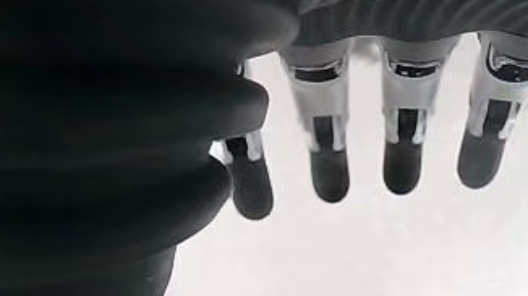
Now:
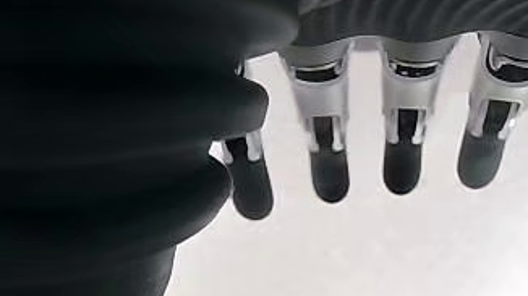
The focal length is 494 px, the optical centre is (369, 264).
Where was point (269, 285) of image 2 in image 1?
[342, 266]
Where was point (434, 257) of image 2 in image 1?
[499, 217]
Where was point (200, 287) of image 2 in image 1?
[279, 276]
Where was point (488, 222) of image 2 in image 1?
out of view
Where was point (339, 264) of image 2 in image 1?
[405, 237]
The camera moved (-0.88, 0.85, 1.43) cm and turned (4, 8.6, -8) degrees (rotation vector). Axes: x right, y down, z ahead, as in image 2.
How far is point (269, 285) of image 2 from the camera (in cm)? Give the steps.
Match in image 1: (342, 266)
Lens distortion: small
Without the rotation = (342, 266) rotated by (-4, -8.6, 8) degrees = (264, 292)
Shift in y = 292 - 285 = 7 px, too small to triangulate
Depth by eye ≈ 59.2 cm
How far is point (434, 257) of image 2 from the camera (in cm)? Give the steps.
Match in image 1: (499, 217)
Lens distortion: small
Without the rotation = (499, 217) rotated by (-4, -8.6, 8) degrees = (425, 265)
Shift in x = 425 - 434 = -9 px, too small to triangulate
Depth by eye ≈ 58.0 cm
